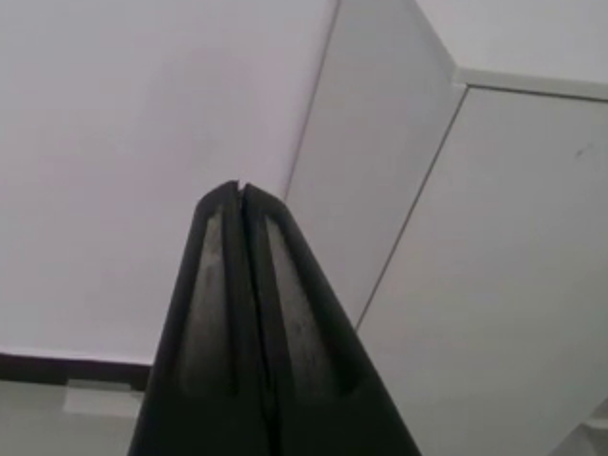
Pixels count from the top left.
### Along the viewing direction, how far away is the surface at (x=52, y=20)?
The surface at (x=52, y=20) sits about 55.9 centimetres away.

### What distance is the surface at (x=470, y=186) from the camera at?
Around 38.8 centimetres.

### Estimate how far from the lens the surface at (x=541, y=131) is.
Roughly 37.0 centimetres from the viewpoint.

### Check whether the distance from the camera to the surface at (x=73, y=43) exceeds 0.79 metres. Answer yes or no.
No

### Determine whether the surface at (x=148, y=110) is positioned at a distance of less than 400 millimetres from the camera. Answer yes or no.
No

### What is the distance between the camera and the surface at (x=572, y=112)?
Looks like 36.2 centimetres.

